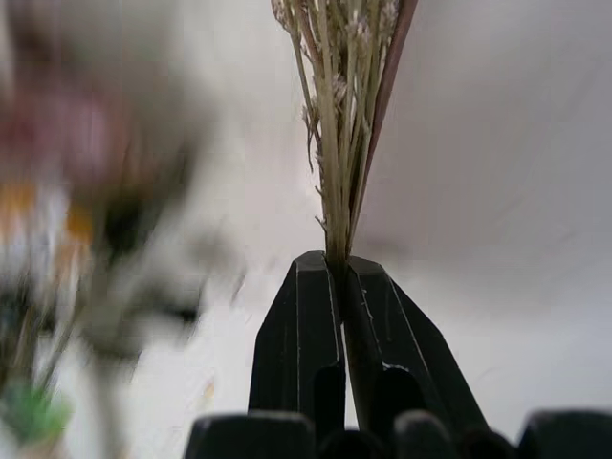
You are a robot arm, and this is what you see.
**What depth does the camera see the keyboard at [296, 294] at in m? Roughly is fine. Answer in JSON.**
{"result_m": null}

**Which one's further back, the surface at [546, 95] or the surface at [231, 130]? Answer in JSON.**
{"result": "surface at [231, 130]"}

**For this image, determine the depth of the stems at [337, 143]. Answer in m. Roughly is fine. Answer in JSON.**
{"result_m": 0.08}

